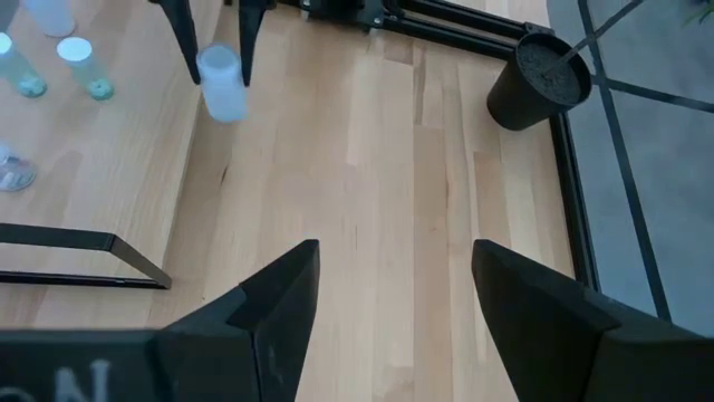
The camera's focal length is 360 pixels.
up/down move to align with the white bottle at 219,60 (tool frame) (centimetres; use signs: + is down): -5.9
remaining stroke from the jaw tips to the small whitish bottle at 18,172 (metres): 0.204
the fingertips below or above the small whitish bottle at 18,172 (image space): below
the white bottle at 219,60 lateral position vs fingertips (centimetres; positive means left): 11.5
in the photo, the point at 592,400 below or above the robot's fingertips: below
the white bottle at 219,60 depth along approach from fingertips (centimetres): 18.5
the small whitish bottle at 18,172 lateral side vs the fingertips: left
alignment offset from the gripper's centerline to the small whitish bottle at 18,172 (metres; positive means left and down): 0.312, 0.032
